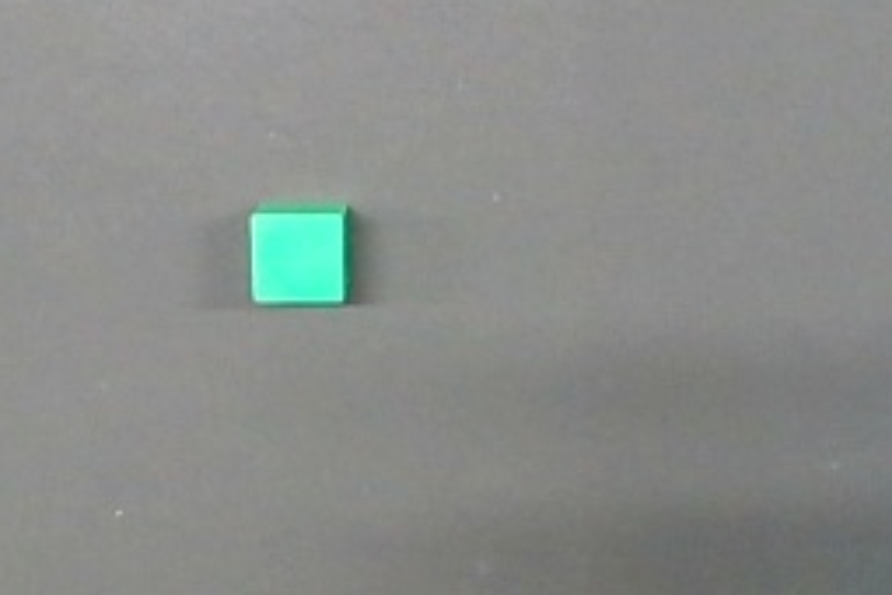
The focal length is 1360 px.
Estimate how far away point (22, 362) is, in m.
0.575
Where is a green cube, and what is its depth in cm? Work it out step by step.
Location: (295, 239)
Edge pixels: (250, 255), (348, 255)
Size in the image = 348 − 250 = 98 px
Actual size ≈ 3.9 cm
Depth = focal length × actual size / size in the image = 1360 × 3.9 / 98 = 54.1 cm
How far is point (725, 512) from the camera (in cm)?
58.8
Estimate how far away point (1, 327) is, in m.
0.572
